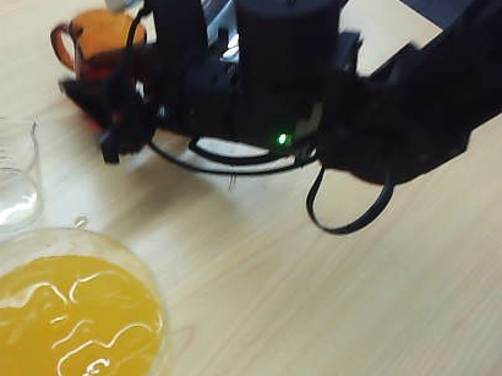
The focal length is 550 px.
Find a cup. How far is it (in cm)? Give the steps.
Pixel: (98, 31)
Opposite edges: (77, 77), (96, 9)
Size in pixels = sqrt((96 - 77)**2 + (77 - 9)**2) = 71 px
Actual size ~ 5.7 cm
Distance from the camera = focal length * actual size / size in pixels = 550 * 5.7 / 71 = 44.2 cm
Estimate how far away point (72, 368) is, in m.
0.18
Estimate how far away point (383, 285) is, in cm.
43.2
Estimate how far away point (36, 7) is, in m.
0.54
